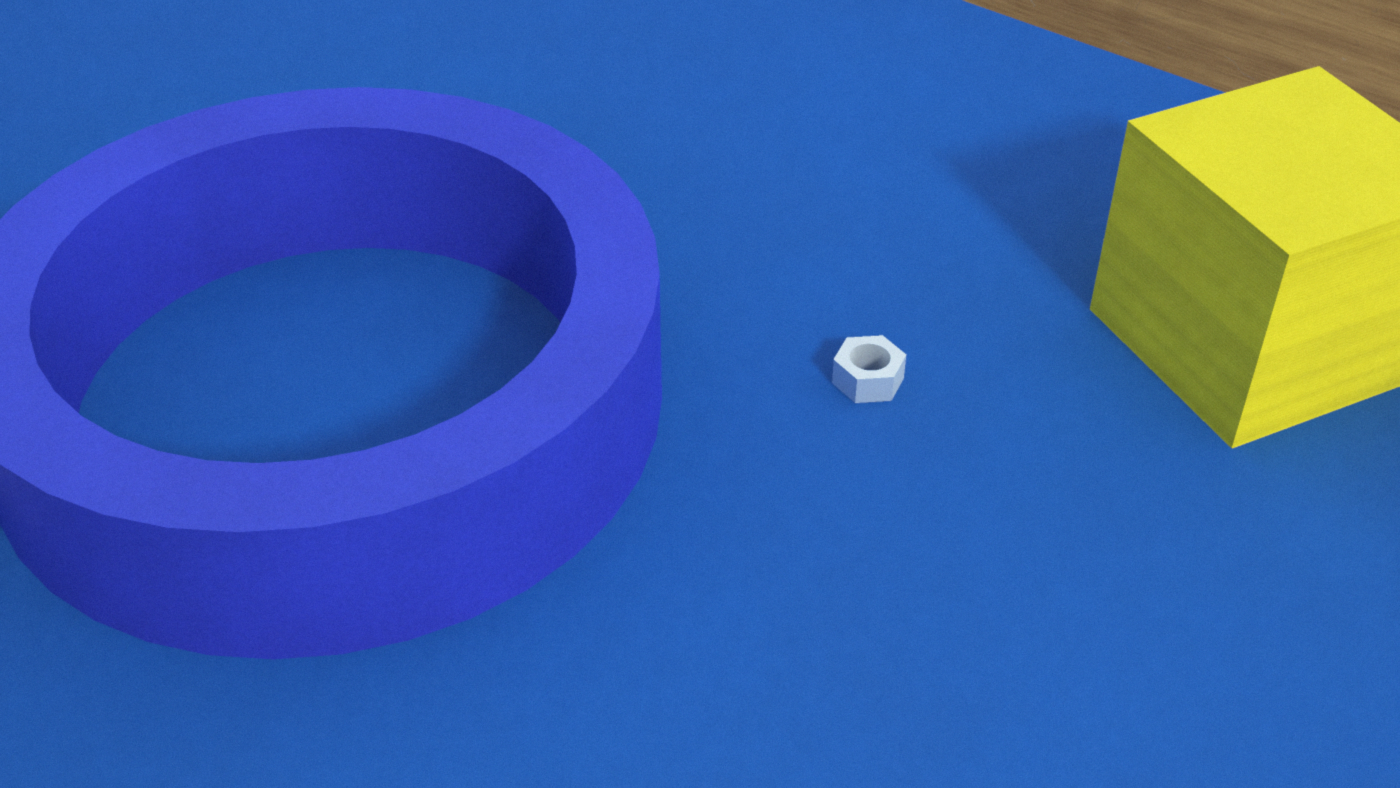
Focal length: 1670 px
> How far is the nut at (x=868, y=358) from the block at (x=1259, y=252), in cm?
6
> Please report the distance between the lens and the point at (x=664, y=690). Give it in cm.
21
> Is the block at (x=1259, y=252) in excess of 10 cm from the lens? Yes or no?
Yes.
